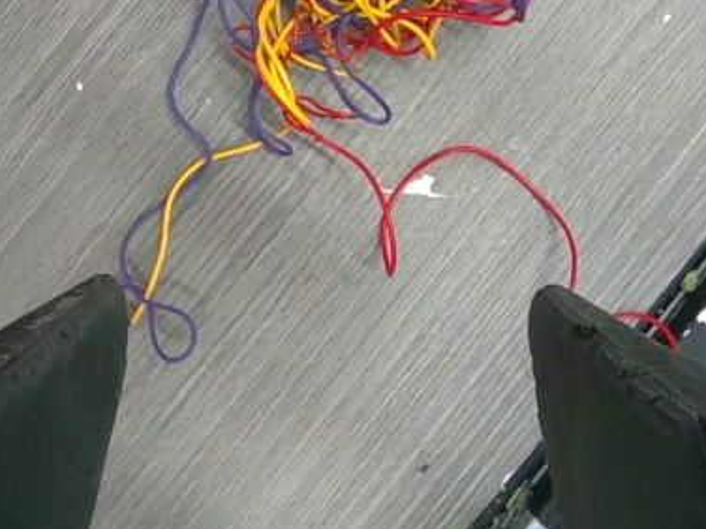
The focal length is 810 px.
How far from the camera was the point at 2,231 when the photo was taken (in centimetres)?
28.5

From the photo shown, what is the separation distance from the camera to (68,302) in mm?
130

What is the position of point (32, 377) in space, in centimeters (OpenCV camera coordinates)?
(-4.1, 1.4, 10.4)

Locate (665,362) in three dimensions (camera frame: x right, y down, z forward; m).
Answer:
(0.039, 0.012, 0.104)

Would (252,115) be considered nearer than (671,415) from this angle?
No

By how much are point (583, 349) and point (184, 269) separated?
20.1cm

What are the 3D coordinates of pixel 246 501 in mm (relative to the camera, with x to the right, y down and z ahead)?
(-40, 88, 309)

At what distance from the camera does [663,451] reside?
90mm

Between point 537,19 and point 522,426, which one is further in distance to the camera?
point 522,426

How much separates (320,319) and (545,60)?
12.8cm

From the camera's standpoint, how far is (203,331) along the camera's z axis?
0.298 metres

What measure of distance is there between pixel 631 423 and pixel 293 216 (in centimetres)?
20.8

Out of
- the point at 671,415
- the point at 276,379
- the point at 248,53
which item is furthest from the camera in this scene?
the point at 276,379

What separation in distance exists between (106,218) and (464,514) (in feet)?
0.575

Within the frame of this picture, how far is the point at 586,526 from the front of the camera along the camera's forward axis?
11.8cm

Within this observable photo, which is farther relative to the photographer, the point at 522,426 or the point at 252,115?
the point at 522,426

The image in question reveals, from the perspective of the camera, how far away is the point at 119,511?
0.304 meters

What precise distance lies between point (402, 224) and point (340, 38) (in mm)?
74

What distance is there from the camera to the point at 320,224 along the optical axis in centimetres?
29.8

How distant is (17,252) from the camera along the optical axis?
0.287 meters

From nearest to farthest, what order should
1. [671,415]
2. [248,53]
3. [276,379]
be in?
[671,415], [248,53], [276,379]

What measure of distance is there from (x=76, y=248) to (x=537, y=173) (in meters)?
0.172

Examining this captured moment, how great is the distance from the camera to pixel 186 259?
294 millimetres
